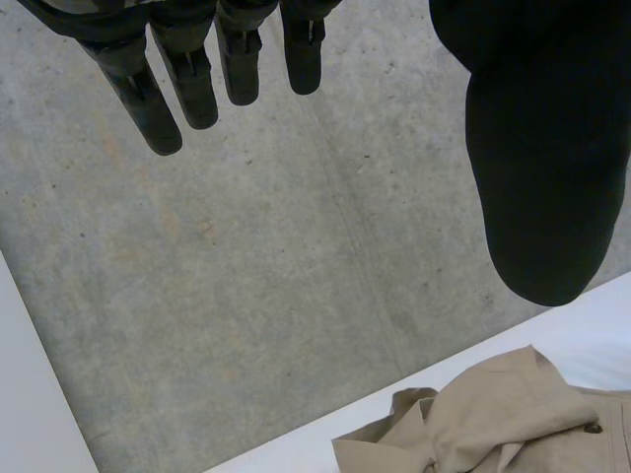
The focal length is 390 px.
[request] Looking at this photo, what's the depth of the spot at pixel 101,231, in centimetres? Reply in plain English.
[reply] Along the camera's viewing axis, the spot at pixel 101,231 is 65.5 cm out.
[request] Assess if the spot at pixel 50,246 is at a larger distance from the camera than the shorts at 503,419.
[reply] yes
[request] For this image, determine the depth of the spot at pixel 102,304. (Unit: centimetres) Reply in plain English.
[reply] By my estimate, the spot at pixel 102,304 is 65.8 cm from the camera.
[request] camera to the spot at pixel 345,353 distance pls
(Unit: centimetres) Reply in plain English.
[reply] The distance from the camera to the spot at pixel 345,353 comes out to 72.9 cm.
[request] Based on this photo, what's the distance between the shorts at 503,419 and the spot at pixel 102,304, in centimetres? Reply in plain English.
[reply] The distance from the shorts at 503,419 to the spot at pixel 102,304 is 62.6 cm.
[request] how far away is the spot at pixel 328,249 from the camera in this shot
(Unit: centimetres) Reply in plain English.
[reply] The distance from the camera to the spot at pixel 328,249 comes out to 72.0 cm.
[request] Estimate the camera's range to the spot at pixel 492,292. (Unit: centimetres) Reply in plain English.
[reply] The distance from the camera to the spot at pixel 492,292 is 77.7 cm.
